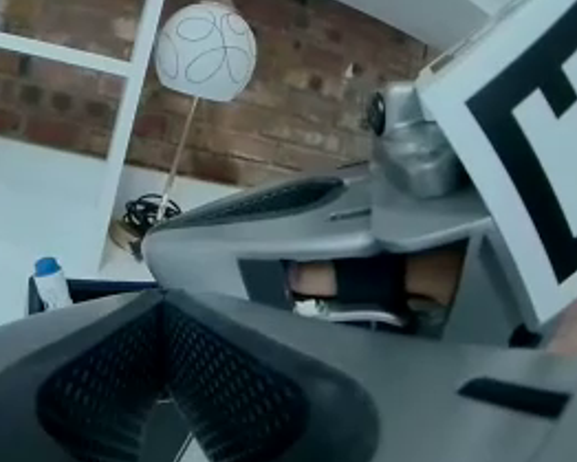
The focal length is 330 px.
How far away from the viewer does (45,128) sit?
1.616ft

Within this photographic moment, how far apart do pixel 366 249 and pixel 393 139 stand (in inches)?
1.68

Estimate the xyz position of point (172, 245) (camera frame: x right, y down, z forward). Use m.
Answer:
(-0.043, 0.007, 0.127)

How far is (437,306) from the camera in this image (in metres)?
0.109

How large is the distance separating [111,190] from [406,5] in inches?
23.58

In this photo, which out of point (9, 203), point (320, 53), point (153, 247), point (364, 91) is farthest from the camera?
point (364, 91)

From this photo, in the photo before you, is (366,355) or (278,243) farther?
(278,243)

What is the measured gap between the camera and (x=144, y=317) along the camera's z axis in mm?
95

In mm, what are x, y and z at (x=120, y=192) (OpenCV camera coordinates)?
(-294, -58, 543)

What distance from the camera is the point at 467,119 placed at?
2.69 inches

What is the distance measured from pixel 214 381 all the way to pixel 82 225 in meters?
0.435

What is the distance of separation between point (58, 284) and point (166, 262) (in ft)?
0.251

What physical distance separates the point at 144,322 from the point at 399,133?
0.103 m

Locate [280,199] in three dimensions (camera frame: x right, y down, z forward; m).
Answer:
(-0.003, -0.014, 0.158)

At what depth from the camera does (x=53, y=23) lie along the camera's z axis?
1.350ft

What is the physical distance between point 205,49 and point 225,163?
0.387 metres

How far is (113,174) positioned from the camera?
0.325m

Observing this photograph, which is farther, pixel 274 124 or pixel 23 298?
pixel 274 124

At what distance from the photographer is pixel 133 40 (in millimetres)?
499

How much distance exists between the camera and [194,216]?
0.155 metres

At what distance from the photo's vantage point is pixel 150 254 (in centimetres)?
13.4

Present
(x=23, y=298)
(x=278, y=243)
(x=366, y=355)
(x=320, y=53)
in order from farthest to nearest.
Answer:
(x=320, y=53) > (x=23, y=298) > (x=278, y=243) > (x=366, y=355)

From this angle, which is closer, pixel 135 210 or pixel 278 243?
pixel 278 243
